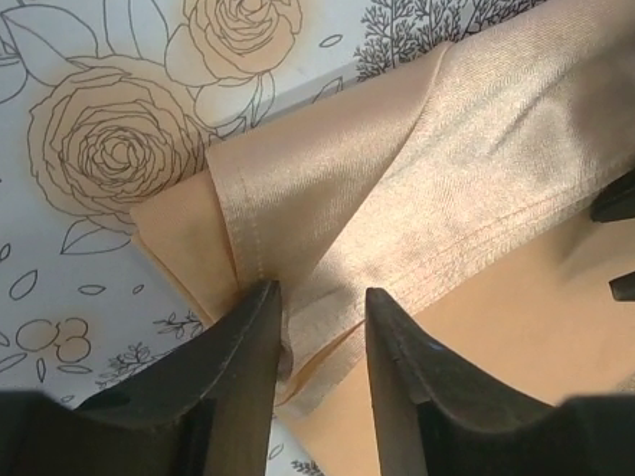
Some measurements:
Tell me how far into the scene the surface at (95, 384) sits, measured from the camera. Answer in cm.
It's about 15.2 centimeters away.
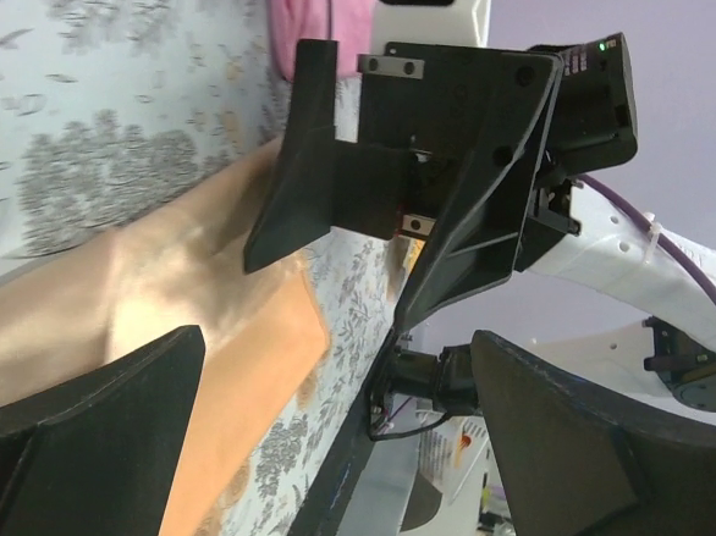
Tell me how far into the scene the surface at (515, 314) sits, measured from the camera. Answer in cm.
It's about 87.5 centimeters away.
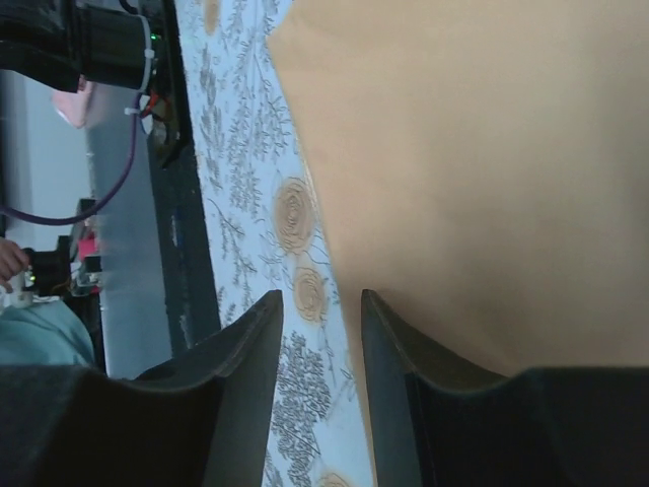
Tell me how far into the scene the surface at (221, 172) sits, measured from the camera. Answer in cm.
It's about 27.4 centimeters away.
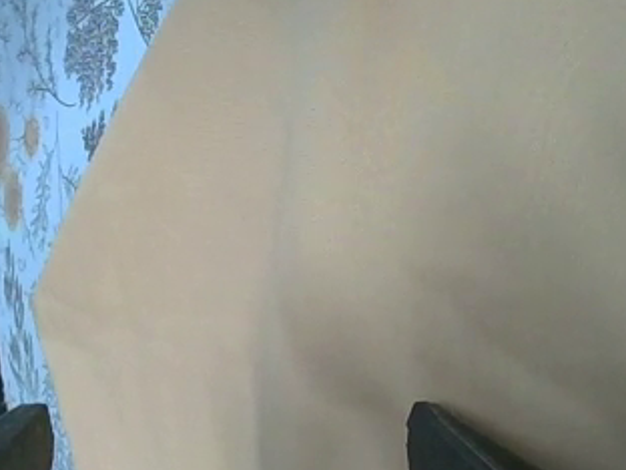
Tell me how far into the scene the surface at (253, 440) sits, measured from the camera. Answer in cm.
It's about 19.5 centimeters away.
